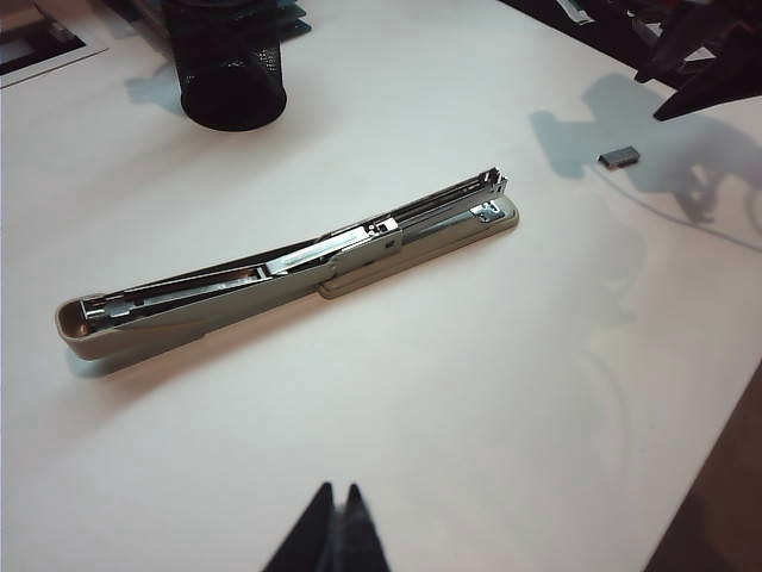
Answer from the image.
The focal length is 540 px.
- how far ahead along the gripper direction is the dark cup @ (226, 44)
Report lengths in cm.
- about 35.4 cm
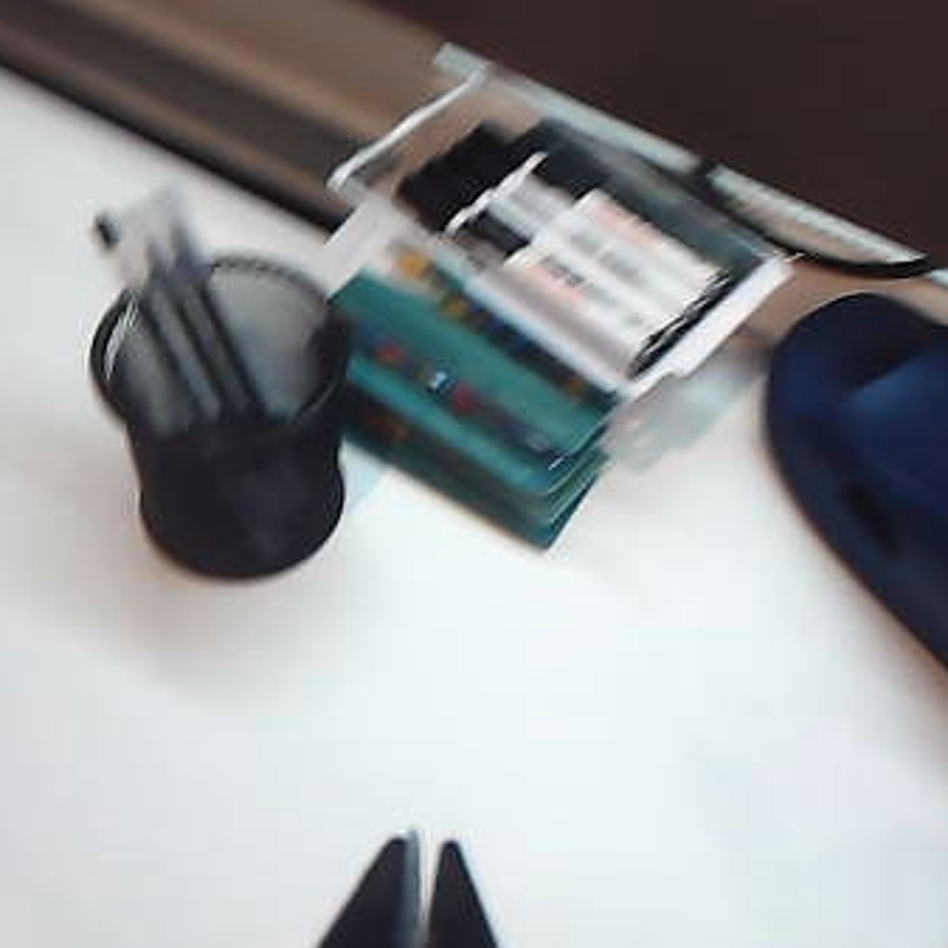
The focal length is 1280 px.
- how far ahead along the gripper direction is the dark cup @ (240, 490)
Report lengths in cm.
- about 31.8 cm
